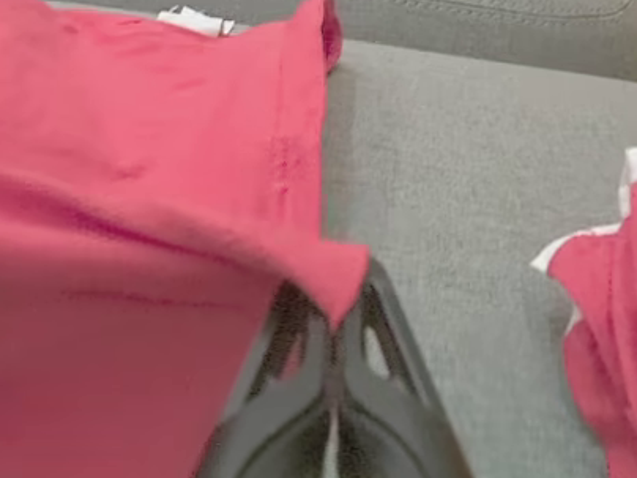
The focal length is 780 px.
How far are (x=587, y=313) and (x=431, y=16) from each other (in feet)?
1.059

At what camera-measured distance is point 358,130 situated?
0.278 meters

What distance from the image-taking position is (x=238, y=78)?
0.902 feet

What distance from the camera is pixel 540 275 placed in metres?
0.226

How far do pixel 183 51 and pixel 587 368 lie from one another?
0.633ft

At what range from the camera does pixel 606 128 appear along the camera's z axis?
0.998 ft

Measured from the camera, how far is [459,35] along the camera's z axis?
468mm

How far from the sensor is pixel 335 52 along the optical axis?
0.312 metres

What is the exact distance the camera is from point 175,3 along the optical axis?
48.1cm

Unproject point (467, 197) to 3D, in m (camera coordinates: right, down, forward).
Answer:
(0.049, -0.014, 0.252)

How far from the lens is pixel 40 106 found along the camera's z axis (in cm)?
24.5

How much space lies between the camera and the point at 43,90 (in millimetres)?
253

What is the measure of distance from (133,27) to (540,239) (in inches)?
6.96

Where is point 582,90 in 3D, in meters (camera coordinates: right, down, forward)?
(0.116, -0.065, 0.337)

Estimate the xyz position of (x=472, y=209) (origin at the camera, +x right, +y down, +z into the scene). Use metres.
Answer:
(0.049, -0.010, 0.247)

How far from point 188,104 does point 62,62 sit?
5.0 cm
